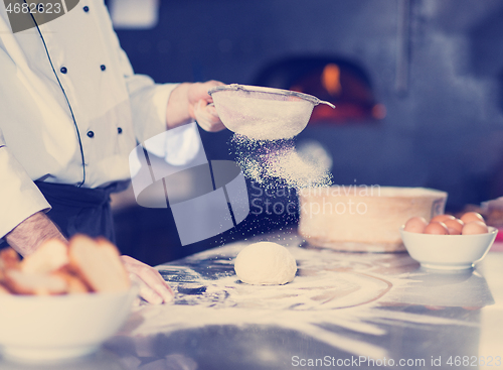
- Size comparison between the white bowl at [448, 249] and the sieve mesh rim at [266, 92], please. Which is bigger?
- The sieve mesh rim
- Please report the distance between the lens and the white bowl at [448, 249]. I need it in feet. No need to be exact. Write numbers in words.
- Five feet
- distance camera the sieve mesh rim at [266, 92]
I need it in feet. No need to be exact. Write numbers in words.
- Four feet
